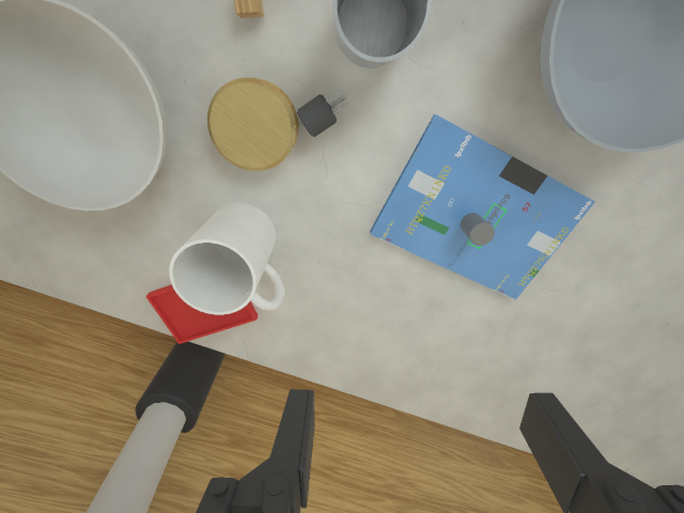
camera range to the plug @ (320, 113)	32.7 cm
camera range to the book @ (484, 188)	38.8 cm
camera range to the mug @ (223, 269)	40.5 cm
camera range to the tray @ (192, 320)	46.9 cm
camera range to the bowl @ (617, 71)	34.4 cm
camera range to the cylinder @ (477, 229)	37.0 cm
